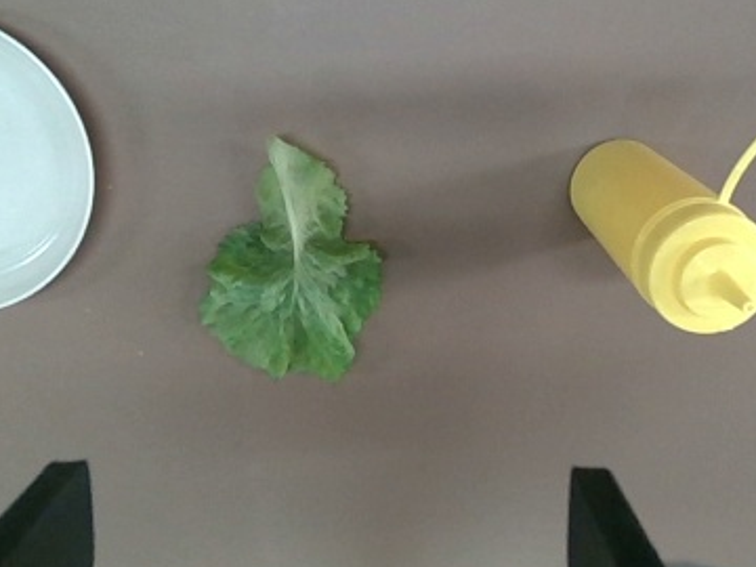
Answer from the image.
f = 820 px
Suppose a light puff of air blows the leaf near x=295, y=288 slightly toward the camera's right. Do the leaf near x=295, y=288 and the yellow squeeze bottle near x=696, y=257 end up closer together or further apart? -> Closer together.
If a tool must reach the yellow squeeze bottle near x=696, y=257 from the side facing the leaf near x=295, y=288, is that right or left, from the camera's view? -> Left.
